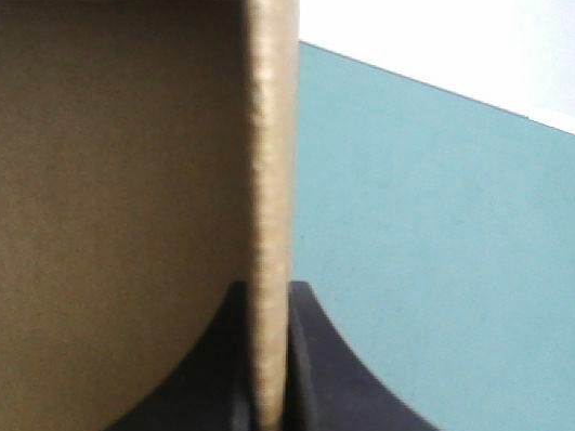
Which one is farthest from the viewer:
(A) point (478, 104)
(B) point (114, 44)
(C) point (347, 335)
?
(A) point (478, 104)

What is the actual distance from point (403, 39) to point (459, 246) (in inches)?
9.56

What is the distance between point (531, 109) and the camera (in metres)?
0.605

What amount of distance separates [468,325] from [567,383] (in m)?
0.099

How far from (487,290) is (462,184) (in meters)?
0.108

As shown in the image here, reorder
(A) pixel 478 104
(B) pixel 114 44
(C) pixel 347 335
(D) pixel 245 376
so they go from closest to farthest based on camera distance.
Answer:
(D) pixel 245 376 < (B) pixel 114 44 < (C) pixel 347 335 < (A) pixel 478 104

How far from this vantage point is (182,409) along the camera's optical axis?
7.2 centimetres

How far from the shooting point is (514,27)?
642 millimetres

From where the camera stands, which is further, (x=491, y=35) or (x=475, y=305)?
(x=491, y=35)

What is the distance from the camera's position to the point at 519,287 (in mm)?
524

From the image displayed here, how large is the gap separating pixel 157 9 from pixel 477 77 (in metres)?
0.517

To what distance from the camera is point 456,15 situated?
62.9cm

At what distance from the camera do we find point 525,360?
501 mm

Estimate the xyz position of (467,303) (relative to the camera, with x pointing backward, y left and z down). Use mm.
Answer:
(-507, -164, 80)

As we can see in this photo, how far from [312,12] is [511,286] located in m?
0.352

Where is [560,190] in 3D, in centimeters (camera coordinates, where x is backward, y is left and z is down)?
(-57.4, -28.3, -2.7)

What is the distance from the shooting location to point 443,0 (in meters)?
0.632

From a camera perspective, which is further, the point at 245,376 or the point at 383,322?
the point at 383,322

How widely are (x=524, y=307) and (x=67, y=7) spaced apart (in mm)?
481

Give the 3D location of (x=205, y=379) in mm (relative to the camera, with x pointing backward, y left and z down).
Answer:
(-81, 12, 24)

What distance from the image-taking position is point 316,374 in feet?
0.276

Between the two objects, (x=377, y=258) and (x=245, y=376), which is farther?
(x=377, y=258)

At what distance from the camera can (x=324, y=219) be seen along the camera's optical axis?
0.506 meters
